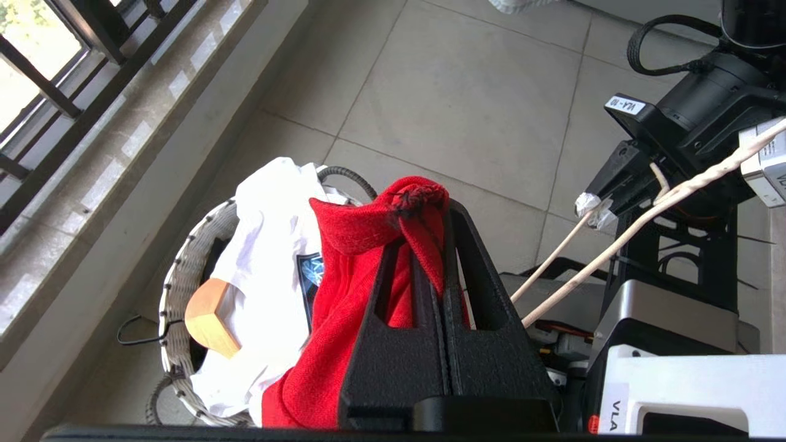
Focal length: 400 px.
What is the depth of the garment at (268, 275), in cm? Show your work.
True span ≈ 38.2 cm
Opposite edges: (227, 416), (300, 167)
Apparent span = sqrt((300 - 227)^2 + (416 - 167)^2) = 259 px
Depth = focal length * true span / apparent span = 400 * 38.2 / 259 = 59.0 cm
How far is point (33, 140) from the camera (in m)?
0.655
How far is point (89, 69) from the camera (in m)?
0.726
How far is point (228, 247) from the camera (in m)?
0.612
